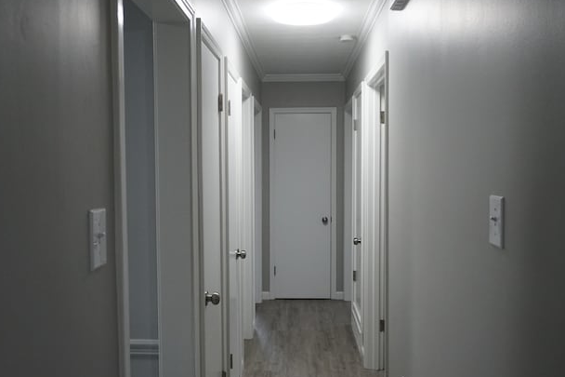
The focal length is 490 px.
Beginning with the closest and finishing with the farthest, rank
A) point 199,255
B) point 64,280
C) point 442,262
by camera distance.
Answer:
point 64,280, point 442,262, point 199,255

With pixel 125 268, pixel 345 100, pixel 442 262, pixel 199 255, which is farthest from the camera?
pixel 345 100

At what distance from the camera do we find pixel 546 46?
2.98 ft

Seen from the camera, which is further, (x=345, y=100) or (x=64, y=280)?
(x=345, y=100)

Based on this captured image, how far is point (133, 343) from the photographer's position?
238 centimetres

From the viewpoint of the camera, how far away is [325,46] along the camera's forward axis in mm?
3821

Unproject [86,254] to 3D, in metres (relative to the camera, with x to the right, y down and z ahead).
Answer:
(-0.39, 0.13, 0.98)

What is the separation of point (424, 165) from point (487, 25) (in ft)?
2.34

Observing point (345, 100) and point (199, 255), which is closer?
point (199, 255)

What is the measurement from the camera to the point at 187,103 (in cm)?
180

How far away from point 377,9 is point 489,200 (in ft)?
6.26

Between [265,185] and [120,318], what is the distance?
4.13m

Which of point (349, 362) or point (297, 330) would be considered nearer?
point (349, 362)

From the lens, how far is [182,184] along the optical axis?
5.94 ft

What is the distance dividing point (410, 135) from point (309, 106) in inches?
126

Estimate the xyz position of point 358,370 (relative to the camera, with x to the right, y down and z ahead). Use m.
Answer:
(0.54, 1.30, 3.49)

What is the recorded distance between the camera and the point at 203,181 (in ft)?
6.72

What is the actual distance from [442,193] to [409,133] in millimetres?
567

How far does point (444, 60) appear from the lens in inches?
61.4

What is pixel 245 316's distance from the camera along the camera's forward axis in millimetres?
4014

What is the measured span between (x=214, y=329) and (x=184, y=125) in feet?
3.52

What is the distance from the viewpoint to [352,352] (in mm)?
3817

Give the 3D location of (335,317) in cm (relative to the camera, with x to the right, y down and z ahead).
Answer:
(51, 124, 468)
